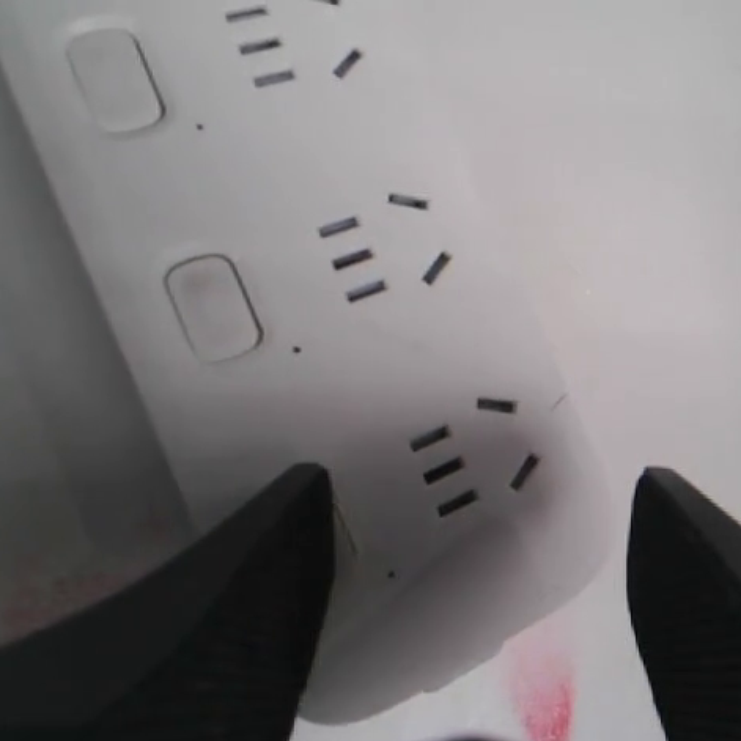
Judging by the photo, is the power strip more to the left or more to the right than the switches?

Right.

Can you confirm whether one of the switches is wider than 2.5 cm? True or false?

False.

